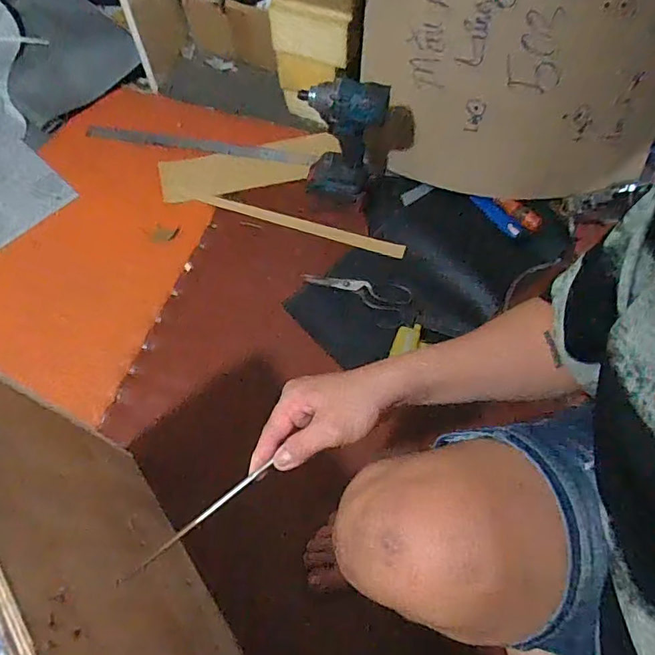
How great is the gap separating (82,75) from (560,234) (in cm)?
111.3

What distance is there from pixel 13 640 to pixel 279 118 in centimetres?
122.5

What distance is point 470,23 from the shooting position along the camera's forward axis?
882 millimetres

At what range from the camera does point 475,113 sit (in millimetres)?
957

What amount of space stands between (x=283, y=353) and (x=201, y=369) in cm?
14.2

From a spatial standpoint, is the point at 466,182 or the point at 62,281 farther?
the point at 466,182

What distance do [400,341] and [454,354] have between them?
39.6cm

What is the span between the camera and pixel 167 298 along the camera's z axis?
3.014ft

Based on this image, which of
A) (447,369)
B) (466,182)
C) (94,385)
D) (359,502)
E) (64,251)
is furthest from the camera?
(466,182)

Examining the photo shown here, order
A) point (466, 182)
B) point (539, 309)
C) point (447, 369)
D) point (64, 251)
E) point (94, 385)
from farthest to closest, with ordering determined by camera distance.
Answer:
point (466, 182) → point (64, 251) → point (94, 385) → point (539, 309) → point (447, 369)

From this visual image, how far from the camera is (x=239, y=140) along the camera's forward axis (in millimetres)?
1081

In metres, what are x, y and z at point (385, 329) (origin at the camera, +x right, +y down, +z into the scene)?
(0.107, 0.003, 0.915)

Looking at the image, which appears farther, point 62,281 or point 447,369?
point 62,281

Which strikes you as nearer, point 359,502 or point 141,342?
point 359,502

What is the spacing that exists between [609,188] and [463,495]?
1023mm

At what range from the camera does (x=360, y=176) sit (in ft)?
3.294

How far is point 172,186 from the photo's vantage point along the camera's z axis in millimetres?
1034

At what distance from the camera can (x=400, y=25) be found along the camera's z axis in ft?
2.796

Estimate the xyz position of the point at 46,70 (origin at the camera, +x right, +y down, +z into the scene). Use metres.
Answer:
(-0.616, -0.563, 1.098)

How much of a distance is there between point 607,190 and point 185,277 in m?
0.930

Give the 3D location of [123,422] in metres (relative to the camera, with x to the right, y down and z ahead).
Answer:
(-0.329, 0.153, 0.811)

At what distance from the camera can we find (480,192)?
3.457 ft

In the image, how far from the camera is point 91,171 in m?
1.020
